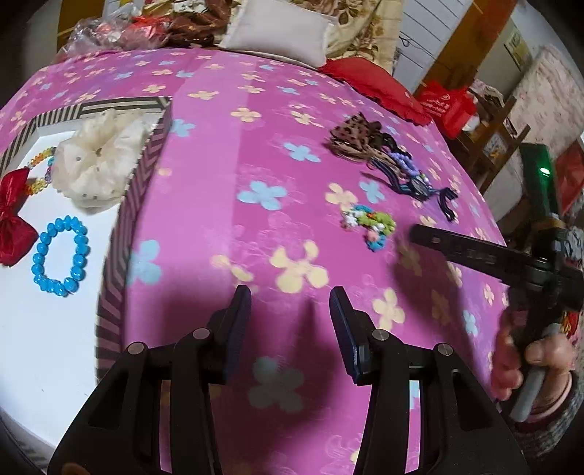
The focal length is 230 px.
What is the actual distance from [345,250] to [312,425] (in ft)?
0.467

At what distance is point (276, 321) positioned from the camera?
14.0 centimetres

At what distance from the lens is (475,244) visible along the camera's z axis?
0.107 m

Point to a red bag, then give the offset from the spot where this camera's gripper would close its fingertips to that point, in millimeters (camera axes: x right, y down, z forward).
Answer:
(449,104), offset (866, -755, 682)

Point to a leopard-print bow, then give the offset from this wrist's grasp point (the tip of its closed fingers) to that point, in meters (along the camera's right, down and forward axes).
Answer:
(356, 141), offset (0.085, -0.156, 0.122)

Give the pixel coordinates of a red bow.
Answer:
(13, 216)

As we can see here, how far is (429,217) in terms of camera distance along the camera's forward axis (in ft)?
0.919

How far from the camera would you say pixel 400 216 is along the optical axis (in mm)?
250

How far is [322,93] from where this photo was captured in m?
0.415

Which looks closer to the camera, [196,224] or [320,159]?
[196,224]

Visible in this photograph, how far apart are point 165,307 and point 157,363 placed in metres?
0.061

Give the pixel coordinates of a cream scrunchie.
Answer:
(99, 157)

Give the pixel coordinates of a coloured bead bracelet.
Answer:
(38, 158)

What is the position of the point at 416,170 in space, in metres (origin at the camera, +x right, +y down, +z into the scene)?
(0.214, -0.114, 0.321)

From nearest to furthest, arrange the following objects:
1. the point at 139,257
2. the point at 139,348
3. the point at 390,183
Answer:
the point at 139,348
the point at 139,257
the point at 390,183

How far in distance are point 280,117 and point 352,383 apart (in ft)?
1.040

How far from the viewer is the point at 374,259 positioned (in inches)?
7.78

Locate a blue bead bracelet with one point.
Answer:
[60,256]

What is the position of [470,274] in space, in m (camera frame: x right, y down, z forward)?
(0.272, 0.054, 0.251)

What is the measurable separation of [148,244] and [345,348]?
139mm

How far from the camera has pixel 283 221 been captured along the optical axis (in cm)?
18.6

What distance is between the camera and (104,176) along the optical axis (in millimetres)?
120

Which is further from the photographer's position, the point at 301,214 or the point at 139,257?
the point at 301,214
